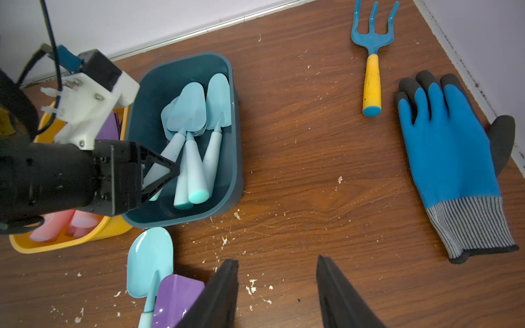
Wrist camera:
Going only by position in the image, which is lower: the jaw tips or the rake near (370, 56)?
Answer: The jaw tips.
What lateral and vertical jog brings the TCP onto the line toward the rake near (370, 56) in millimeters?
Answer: Right: 167 mm, then up: 101 mm.
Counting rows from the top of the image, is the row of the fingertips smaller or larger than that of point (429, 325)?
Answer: Smaller.
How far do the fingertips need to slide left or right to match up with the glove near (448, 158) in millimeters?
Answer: Right: 234 mm.
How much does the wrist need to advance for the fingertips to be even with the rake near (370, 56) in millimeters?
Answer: Around 300 mm.
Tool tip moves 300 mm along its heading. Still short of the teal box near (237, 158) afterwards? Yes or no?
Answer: No.
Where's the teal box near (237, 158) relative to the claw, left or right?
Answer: Left.
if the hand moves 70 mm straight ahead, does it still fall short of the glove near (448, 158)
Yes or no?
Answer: Yes.
